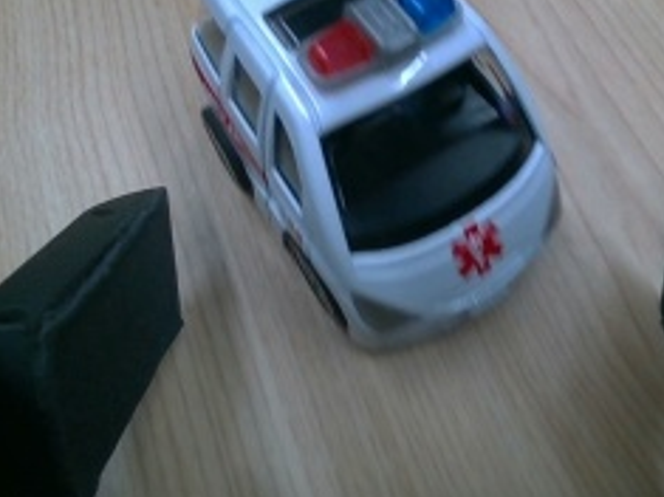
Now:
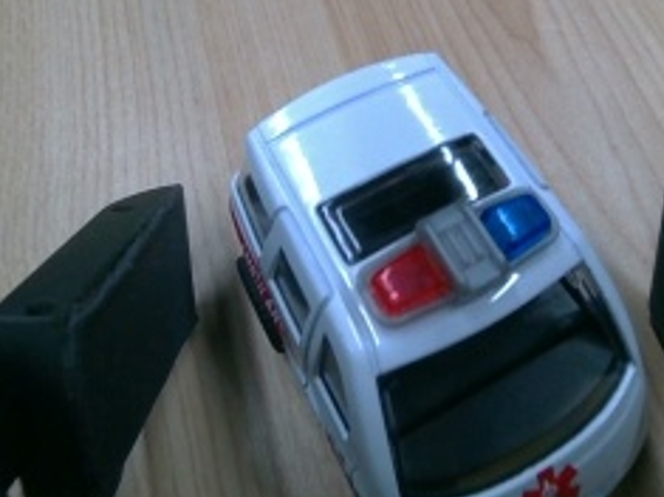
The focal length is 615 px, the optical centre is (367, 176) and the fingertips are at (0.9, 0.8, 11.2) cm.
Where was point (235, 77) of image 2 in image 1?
out of view
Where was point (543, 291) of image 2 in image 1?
[455, 66]
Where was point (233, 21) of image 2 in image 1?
out of view
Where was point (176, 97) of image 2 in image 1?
[139, 1]
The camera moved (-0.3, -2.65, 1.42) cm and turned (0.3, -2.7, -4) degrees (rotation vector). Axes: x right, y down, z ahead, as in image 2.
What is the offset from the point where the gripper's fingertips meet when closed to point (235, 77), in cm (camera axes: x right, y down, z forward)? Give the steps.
In image 1: out of view, so can't triangulate
Depth ≈ 13.3 cm
Right of the camera = (x - centre x) × depth / focal length = (235 - 367) × 13.3 / 615 = -2.9 cm
Down from the camera = (y - centre y) × depth / focal length = (77 - 176) × 13.3 / 615 = -2.1 cm
From the fingertips = (right, down, depth) - fingertips = (-2.9, -2.1, 13.3) - (0.9, 0.8, 11.2) = (-3.8, -2.9, 2.1) cm
Between the fingers? no
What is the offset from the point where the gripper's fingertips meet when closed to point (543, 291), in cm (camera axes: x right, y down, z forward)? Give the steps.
In image 1: (455, 66)
Lens distortion: small
With the camera's turn undone = (455, 66) rotated by (-0.3, 2.7, 4) degrees = (492, 76)
Shift in y = 76 - 291 = -215 px
Pixels from centre = 76 - 176 = -100 px
Depth = (focal length × move down - pixels from centre × move ahead) / shift = (615 × (-2.65) - (-100) × 1.42) / (-215) = (-1629.75 - (-142)) / (-215) = -1487.75 / (-215) = 6.9 cm
Right of the camera = (x - centre x) × depth / focal length = (543 - 367) × 6.9 / 615 = 2.0 cm
Down from the camera = (y - centre y) × depth / focal length = (291 - 176) × 6.9 / 615 = 1.3 cm
From the fingertips = (right, down, depth) - fingertips = (2.0, 1.3, 6.9) - (0.9, 0.8, 11.2) = (1.1, 0.5, -4.3) cm
Between the fingers? maybe
